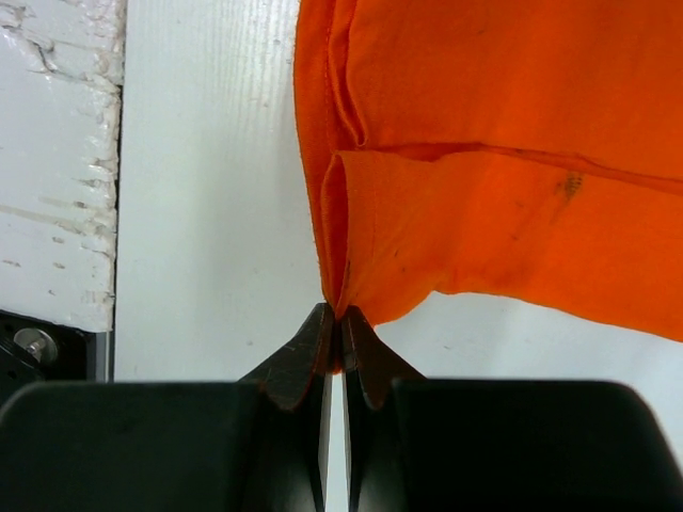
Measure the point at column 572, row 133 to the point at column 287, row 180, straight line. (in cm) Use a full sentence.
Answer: The direct distance between the point at column 572, row 133 and the point at column 287, row 180 works out to 15 cm.
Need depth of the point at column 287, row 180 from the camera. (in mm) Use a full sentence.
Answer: The range from the camera to the point at column 287, row 180 is 241 mm.
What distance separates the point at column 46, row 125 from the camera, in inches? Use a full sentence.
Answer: In this image, the depth of the point at column 46, row 125 is roughly 9 in.
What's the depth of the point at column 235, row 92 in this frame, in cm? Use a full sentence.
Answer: The depth of the point at column 235, row 92 is 23 cm.
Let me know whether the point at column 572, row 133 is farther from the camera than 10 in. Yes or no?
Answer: no
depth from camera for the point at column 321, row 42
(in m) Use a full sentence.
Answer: In camera coordinates, the point at column 321, row 42 has a depth of 0.19 m.
